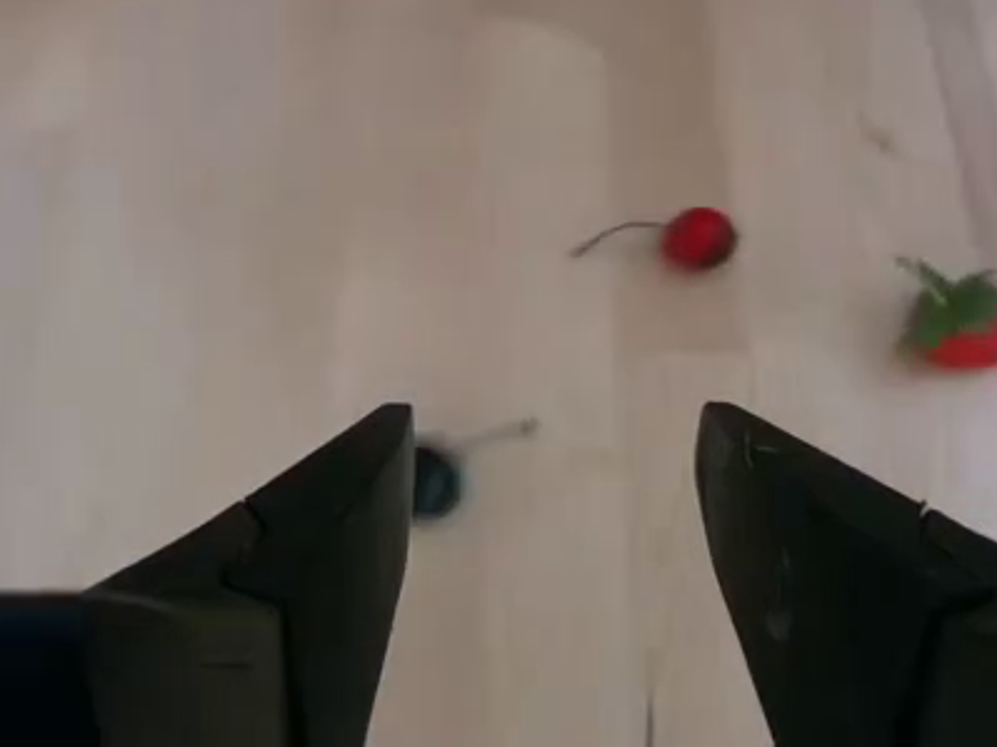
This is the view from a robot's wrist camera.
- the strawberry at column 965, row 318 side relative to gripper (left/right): right
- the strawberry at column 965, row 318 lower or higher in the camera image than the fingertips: higher
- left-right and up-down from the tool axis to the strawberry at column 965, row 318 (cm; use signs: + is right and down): 15.0, 4.0
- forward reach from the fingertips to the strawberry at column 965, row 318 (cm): 15.6
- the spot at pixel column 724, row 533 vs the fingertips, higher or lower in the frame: lower
